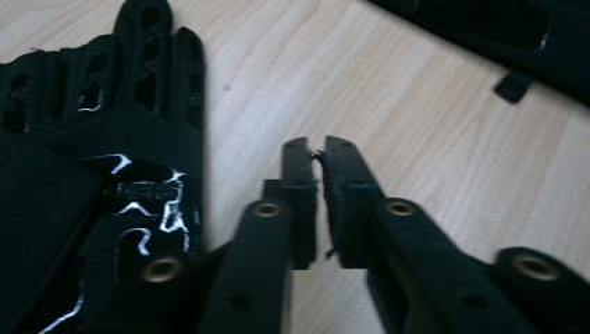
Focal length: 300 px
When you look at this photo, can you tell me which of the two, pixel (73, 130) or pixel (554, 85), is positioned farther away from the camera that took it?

Of pixel (73, 130) and pixel (554, 85), the more remote from the camera is pixel (554, 85).

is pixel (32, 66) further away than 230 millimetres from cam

No

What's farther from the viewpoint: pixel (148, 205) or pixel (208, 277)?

Ranking pixel (148, 205) and pixel (208, 277) by depth, the farther comes out as pixel (148, 205).

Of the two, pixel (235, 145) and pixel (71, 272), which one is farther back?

Measured from the camera, the farther of pixel (235, 145) and pixel (71, 272) is pixel (235, 145).

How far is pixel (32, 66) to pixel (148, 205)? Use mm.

The actual distance between pixel (32, 66) and pixel (148, 205) is close to 90 millimetres.

